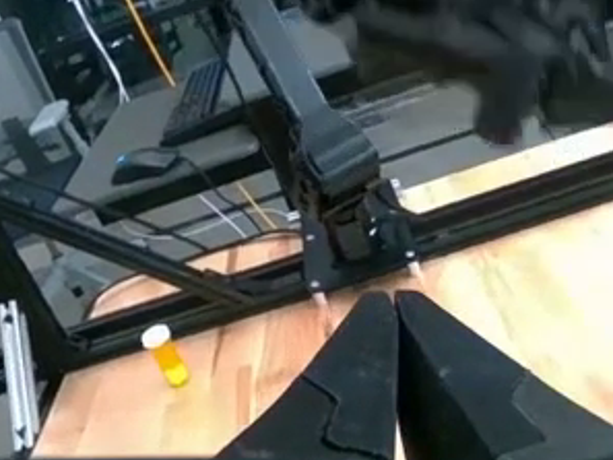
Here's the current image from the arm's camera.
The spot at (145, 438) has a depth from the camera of 633 mm.
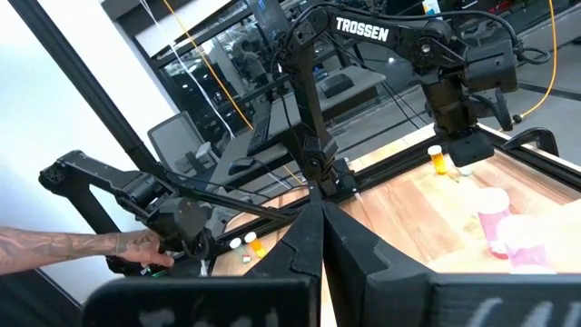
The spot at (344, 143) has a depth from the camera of 3226 mm.
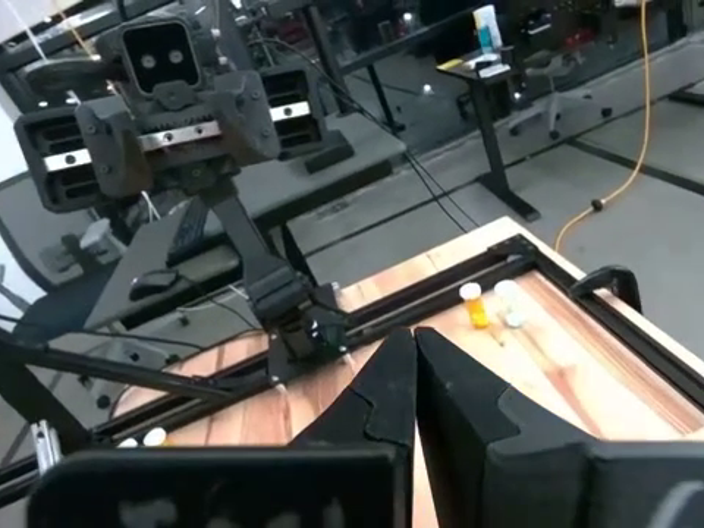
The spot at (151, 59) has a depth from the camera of 325 mm.
